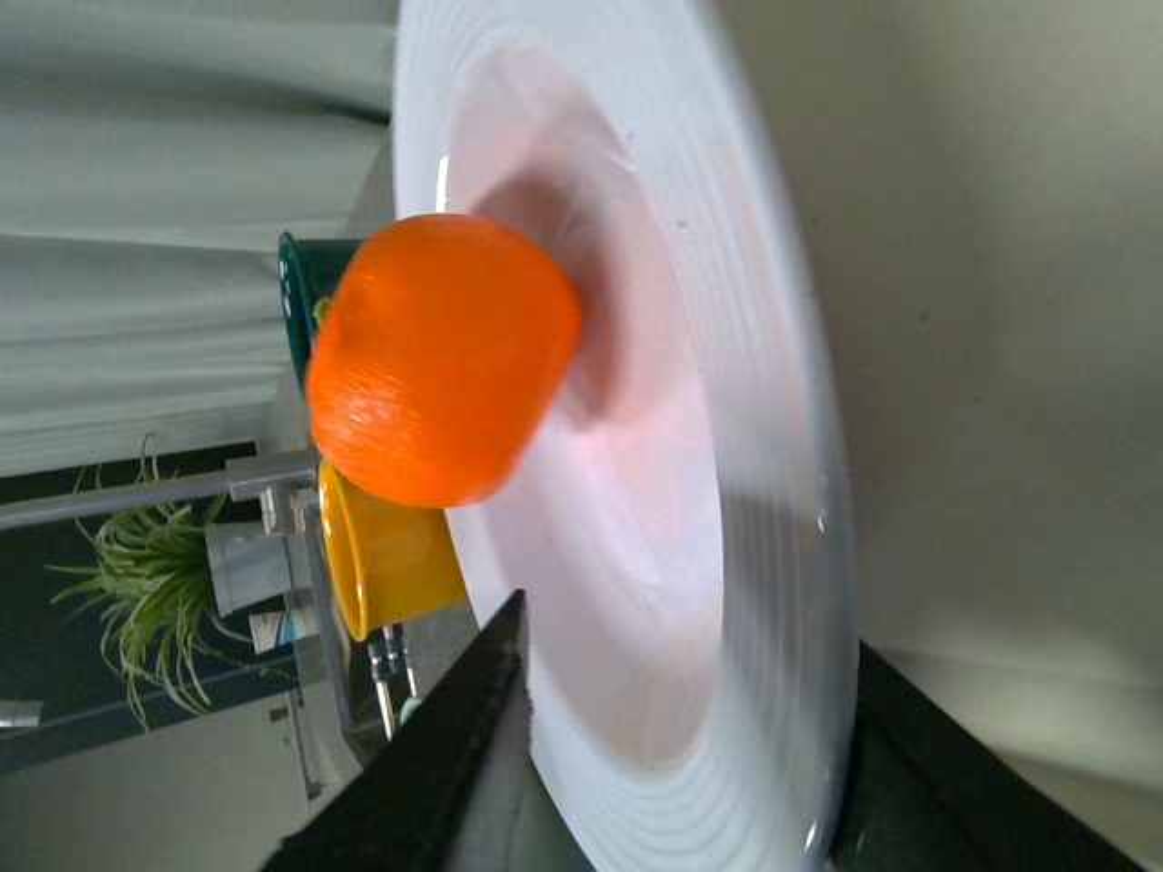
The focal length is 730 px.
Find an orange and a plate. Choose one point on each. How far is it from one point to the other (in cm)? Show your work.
Orange: at (446, 340), depth ≈ 15.6 cm
Plate: at (673, 525), depth ≈ 17.4 cm
Gap in the image plane ≈ 6.6 cm
Depth gap = 17.4 - 15.6 = 1.8 cm
Straight-line distance = √(gap in the image plane² + depth gap²) = √(6.6² + 1.8²) = 6.8 cm
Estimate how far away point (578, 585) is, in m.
0.214
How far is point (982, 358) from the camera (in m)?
0.104
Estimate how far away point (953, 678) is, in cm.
11.7
